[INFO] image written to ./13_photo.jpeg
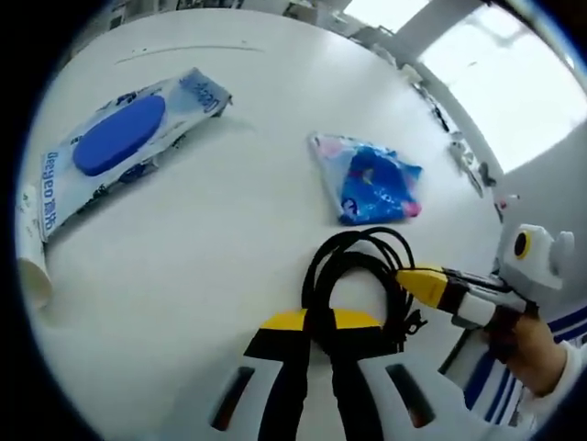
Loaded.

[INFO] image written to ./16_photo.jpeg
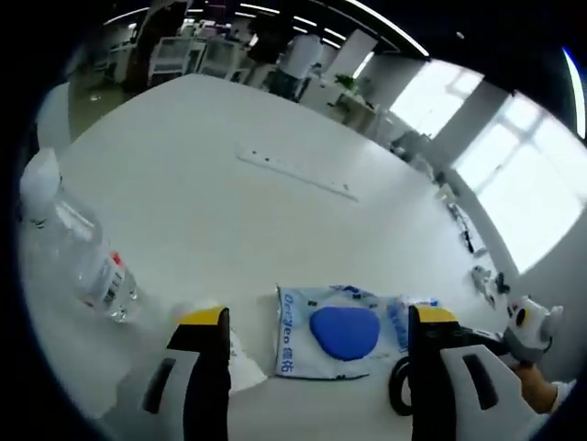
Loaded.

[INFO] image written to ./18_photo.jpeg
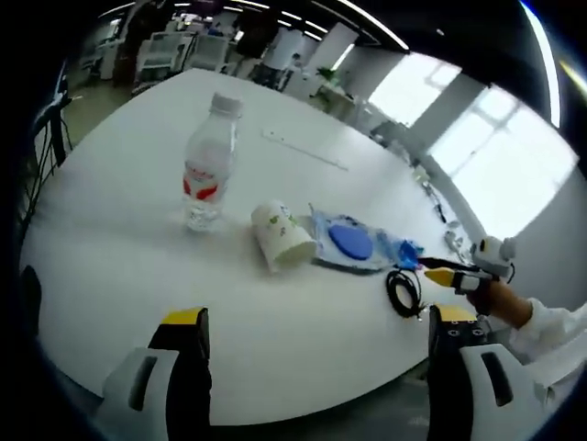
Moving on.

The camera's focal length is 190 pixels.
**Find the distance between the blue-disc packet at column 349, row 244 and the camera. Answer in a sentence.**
The camera's distance to the blue-disc packet at column 349, row 244 comes out to 35.6 cm.

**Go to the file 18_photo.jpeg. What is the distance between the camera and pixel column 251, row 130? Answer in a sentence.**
The image puts pixel column 251, row 130 at a depth of 45.1 cm.

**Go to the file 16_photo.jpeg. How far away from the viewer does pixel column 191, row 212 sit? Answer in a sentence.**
The camera is separated from pixel column 191, row 212 by 22.9 cm.

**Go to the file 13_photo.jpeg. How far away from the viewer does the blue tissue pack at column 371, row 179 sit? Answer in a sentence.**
Judging by eye, the blue tissue pack at column 371, row 179 is 19.3 cm from the camera.

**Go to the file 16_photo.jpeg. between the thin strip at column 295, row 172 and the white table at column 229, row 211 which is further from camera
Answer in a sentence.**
Between the thin strip at column 295, row 172 and the white table at column 229, row 211, the greater distance from the camera belongs to the thin strip.

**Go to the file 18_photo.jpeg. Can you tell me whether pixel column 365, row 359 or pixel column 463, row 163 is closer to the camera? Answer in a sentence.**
Between pixel column 463, row 163 and pixel column 365, row 359, the nearer to the camera turns out to be pixel column 365, row 359.

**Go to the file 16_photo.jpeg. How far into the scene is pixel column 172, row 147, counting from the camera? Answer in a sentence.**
The z-distance from the camera to pixel column 172, row 147 is 27.6 cm.

